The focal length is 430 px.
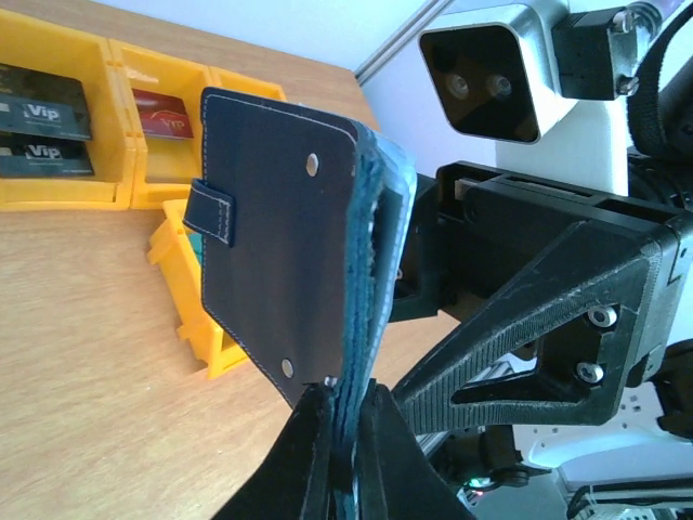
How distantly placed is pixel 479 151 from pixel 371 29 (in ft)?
1.090

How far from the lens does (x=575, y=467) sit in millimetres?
844

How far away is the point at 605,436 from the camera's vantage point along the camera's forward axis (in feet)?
1.471

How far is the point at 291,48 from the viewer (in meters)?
0.815

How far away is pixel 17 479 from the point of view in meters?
0.324

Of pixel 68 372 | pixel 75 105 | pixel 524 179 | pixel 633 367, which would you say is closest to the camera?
pixel 633 367

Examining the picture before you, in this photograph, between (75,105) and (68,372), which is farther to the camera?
(75,105)

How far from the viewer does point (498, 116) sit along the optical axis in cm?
14.3

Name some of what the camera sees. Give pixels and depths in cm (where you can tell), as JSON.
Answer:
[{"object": "table", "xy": [76, 359], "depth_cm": 38.1}, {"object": "yellow bin", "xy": [60, 195], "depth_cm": 39.1}, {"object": "card holder", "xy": [276, 249]}]

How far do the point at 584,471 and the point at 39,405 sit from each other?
92.9cm

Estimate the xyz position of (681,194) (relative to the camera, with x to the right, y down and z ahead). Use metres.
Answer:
(0.140, -0.026, 0.174)

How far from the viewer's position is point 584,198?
0.142 m

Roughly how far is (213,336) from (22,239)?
7.77 inches

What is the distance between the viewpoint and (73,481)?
34.5 centimetres

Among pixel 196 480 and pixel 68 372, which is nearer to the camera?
pixel 68 372

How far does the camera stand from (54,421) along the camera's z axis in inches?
13.84

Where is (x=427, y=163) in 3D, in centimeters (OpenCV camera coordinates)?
(18.4, -20.5, 92.7)

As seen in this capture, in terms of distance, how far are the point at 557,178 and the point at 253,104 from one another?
0.116 m
